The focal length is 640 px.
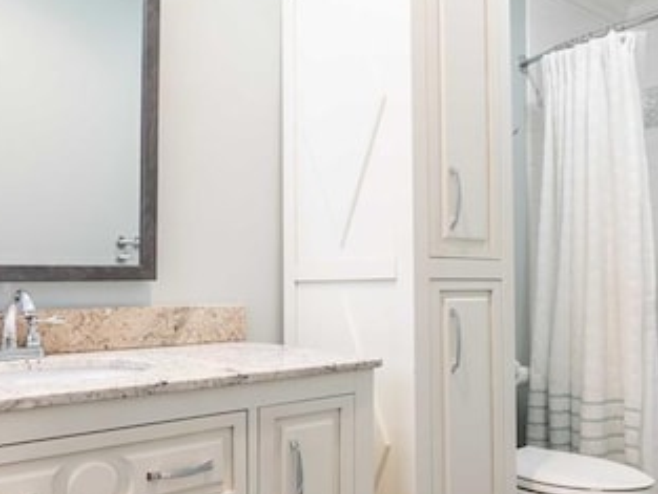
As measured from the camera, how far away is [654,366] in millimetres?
2285

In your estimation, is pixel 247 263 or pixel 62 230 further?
pixel 247 263

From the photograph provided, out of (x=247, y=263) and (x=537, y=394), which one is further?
(x=537, y=394)

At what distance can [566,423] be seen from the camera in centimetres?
246

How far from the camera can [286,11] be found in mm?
2053

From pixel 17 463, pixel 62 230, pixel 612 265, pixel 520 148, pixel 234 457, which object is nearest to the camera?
pixel 17 463

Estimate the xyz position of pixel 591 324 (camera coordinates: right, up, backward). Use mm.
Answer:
(979, -292, -2373)

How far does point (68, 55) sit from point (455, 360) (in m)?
1.29

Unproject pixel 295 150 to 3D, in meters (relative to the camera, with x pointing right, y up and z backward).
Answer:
(-0.11, 0.30, -1.98)

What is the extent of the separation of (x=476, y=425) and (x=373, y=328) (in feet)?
1.29

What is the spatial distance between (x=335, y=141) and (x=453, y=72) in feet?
1.22

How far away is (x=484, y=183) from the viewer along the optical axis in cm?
181

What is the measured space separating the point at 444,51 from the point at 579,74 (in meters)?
1.11

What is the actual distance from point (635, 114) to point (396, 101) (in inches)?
47.4

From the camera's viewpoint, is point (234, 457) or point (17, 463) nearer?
point (17, 463)

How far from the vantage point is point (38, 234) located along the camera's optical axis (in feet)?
5.21

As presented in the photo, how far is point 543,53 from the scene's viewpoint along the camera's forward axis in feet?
9.26

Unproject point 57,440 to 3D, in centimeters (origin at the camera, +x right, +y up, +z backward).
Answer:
(-45, -32, -103)

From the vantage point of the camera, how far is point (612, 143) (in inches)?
95.6

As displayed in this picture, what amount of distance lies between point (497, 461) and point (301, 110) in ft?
3.88

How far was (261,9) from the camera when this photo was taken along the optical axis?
2042 millimetres

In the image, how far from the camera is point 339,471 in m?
1.41

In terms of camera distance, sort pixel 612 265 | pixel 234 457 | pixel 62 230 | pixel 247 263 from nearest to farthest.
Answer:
pixel 234 457 → pixel 62 230 → pixel 247 263 → pixel 612 265
